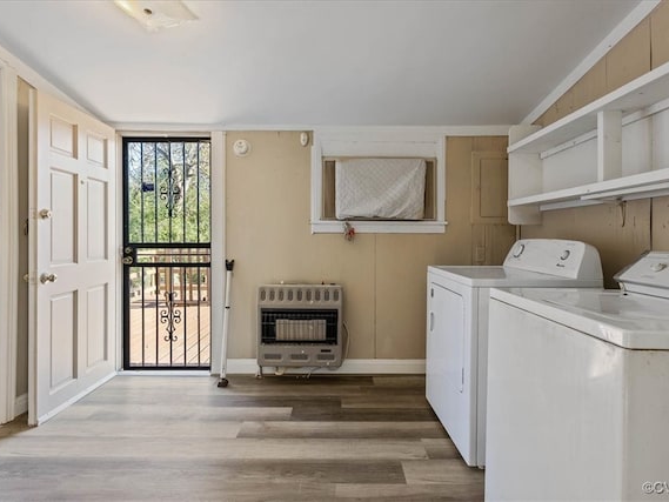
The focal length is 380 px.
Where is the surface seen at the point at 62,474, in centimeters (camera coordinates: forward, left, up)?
(175, 125, -103)

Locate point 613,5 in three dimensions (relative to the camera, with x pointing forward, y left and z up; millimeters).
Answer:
(1741, -1301, 1146)

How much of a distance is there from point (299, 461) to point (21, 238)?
2.04 m

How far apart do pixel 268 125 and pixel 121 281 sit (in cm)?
170

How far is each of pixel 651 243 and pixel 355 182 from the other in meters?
1.78

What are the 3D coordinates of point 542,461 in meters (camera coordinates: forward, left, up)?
(1.07, -0.59, -0.60)

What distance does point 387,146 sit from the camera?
2.91m

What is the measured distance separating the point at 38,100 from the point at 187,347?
6.66 feet

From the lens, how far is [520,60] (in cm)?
216

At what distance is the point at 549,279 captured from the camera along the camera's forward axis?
1779 mm

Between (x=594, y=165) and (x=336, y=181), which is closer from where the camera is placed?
(x=594, y=165)

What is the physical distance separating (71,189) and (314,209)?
1.61 meters

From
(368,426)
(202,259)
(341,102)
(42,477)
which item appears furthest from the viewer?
(202,259)

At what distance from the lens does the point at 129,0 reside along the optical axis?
170cm

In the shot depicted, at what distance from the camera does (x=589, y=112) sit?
1669 mm

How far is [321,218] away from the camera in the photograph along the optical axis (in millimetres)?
2945

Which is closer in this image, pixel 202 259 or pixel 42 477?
pixel 42 477

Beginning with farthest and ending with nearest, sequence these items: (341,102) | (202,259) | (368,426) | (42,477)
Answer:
1. (202,259)
2. (341,102)
3. (368,426)
4. (42,477)

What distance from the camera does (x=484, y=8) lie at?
1.81 meters

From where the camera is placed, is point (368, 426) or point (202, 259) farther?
point (202, 259)

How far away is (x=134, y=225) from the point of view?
10.0 ft

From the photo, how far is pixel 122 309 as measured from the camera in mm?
3042

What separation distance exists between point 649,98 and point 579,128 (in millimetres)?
406
